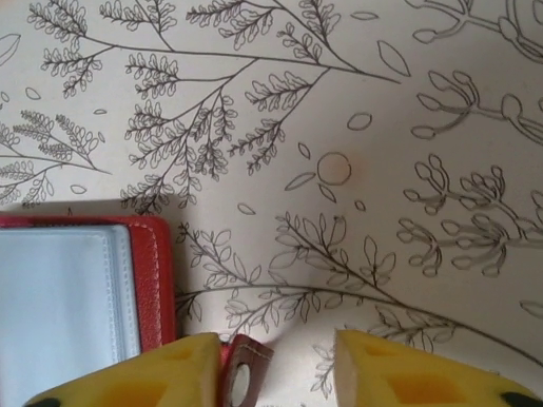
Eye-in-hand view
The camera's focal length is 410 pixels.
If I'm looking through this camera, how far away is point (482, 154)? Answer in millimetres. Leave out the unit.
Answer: 97
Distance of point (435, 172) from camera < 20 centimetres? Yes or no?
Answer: yes
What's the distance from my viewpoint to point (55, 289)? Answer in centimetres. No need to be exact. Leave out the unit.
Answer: 13
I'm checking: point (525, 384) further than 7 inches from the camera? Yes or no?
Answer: no
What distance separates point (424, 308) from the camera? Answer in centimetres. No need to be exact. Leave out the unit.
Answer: 11
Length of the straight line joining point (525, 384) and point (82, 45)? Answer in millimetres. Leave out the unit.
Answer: 158
